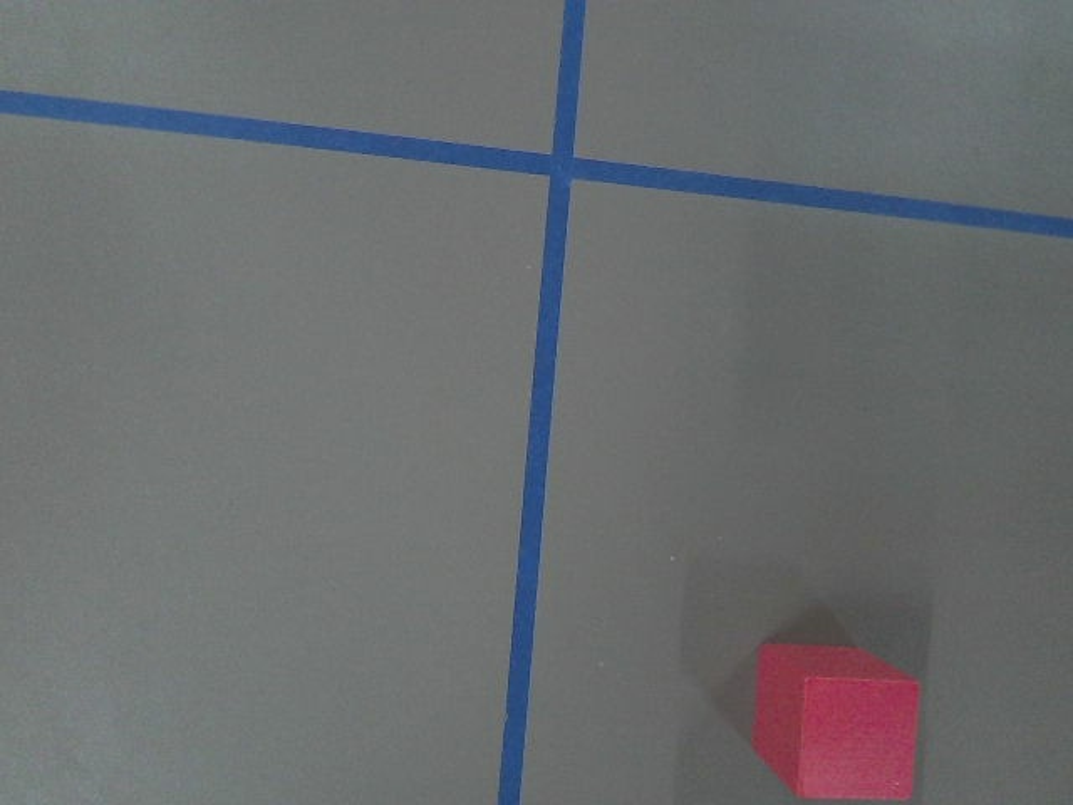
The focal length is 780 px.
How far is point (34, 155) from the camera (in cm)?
33.6
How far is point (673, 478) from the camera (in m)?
0.364
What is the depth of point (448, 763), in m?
0.352
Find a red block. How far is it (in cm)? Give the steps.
Location: (835, 708)
Edges: (756, 717), (916, 729)
Apparent span = sqrt((916 - 756)^2 + (729 - 717)^2) = 160 px
True span ≈ 6.8 cm
Depth = focal length * true span / apparent span = 780 * 6.8 / 160 = 33.1 cm
